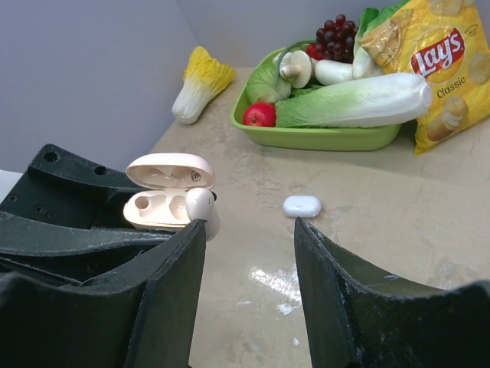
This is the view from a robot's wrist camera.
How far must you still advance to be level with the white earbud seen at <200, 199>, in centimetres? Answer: About 1.2cm
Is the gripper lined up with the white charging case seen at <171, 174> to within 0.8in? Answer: No
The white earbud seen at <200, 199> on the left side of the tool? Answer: Yes
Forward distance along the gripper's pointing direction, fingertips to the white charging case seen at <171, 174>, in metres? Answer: About 0.032m
